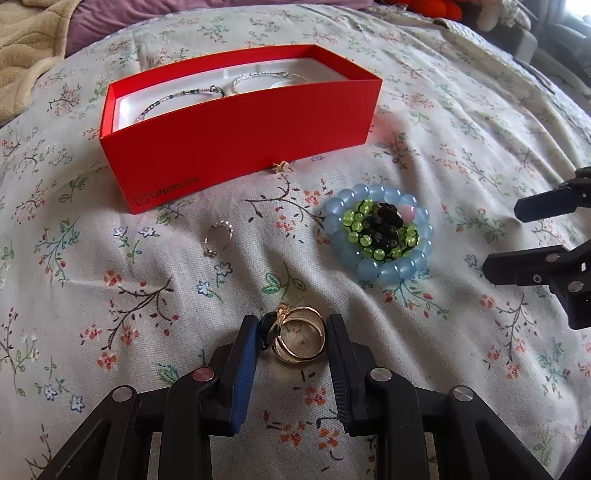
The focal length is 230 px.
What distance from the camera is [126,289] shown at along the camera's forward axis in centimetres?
11.9

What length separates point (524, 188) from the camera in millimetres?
188

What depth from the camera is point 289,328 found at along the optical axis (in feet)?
0.397

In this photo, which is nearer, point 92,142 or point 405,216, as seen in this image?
point 405,216

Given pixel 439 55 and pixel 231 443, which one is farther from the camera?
pixel 439 55

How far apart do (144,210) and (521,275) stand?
0.710 feet

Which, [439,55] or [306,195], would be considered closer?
[306,195]

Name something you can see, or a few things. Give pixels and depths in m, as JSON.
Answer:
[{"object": "red box", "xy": [240, 148], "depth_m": 0.151}]

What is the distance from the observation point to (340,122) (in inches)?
6.74

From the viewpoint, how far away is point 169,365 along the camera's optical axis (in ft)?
0.336

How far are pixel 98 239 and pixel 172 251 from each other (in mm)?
52

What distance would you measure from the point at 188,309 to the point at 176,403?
6.1 centimetres

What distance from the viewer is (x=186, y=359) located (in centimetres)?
10.6

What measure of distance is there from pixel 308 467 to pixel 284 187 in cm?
14.9

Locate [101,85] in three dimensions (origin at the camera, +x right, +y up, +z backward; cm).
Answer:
(-25.1, 21.0, -23.3)

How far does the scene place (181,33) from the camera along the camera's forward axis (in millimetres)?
270

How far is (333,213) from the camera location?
0.155 metres

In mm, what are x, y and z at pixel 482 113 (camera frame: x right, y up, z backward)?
(242, 176, -259)
